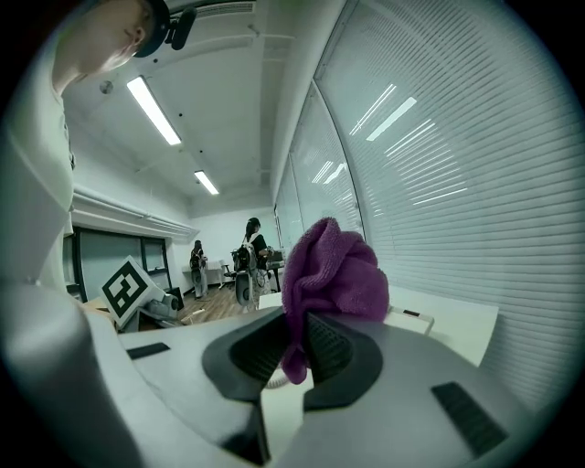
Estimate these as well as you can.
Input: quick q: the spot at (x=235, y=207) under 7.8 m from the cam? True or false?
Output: True
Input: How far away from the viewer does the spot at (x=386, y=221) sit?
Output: Approximately 0.57 m
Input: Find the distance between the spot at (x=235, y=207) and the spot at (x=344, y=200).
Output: Approximately 4.34 m
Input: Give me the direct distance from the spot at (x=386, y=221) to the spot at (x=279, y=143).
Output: Approximately 2.51 m
